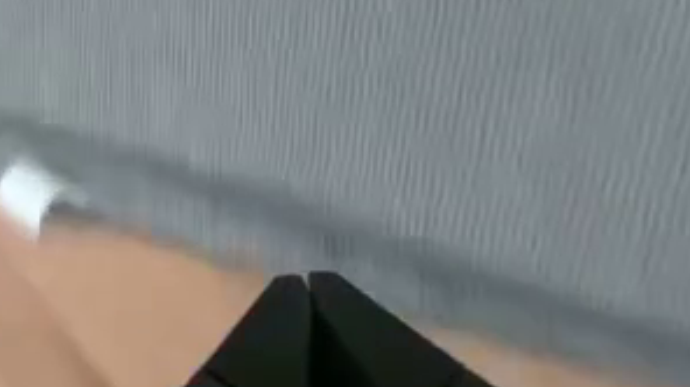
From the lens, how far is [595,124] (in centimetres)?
15.6

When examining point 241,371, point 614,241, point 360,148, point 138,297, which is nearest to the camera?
point 241,371

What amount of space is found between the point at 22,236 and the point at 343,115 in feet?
0.43

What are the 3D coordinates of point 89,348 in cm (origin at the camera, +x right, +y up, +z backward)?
(-8.5, -5.2, -24.1)

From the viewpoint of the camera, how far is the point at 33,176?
8.91 inches

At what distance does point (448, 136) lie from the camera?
17.0 cm

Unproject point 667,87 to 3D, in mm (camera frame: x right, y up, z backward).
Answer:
(59, 20, -149)

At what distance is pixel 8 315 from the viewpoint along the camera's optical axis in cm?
25.8

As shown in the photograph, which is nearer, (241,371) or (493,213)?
(241,371)

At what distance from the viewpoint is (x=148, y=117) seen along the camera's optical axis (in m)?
0.21

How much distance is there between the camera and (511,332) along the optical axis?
0.17 m

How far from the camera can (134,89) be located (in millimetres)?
207

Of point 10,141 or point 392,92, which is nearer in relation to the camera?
point 392,92

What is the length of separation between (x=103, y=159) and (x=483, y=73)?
0.382 feet

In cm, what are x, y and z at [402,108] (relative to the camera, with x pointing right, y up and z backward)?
(1.2, 1.9, -17.3)

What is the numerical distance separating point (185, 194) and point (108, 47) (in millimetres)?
48

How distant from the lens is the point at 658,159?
152 mm

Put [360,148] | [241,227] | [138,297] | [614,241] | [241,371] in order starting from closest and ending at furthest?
[241,371] < [614,241] < [360,148] < [241,227] < [138,297]

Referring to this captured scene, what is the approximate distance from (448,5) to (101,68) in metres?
0.10

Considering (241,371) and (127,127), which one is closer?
(241,371)

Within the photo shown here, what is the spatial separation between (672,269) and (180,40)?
0.413ft

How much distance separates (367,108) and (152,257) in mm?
84

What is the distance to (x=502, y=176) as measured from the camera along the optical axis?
167 millimetres
